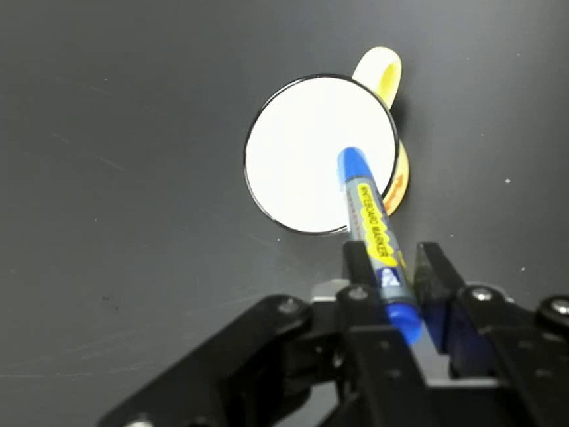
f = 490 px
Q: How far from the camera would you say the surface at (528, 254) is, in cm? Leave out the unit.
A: 31.6
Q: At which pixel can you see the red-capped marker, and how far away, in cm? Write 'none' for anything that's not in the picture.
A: none
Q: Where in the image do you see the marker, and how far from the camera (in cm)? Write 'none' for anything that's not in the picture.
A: (374, 224), 19.3 centimetres
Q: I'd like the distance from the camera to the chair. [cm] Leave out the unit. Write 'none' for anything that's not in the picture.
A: none
